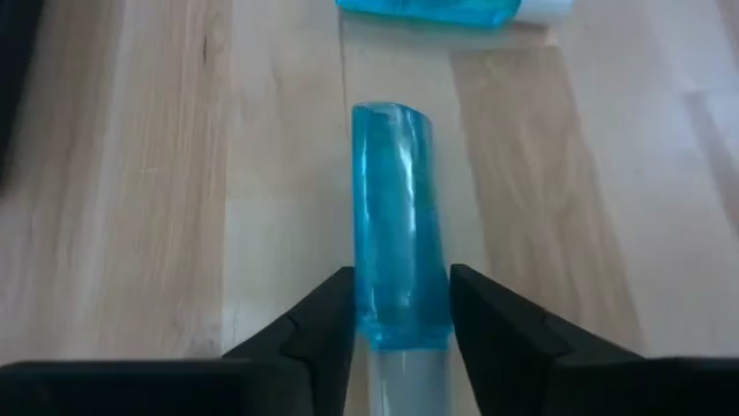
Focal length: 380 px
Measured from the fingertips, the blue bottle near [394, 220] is 2.1 cm away.
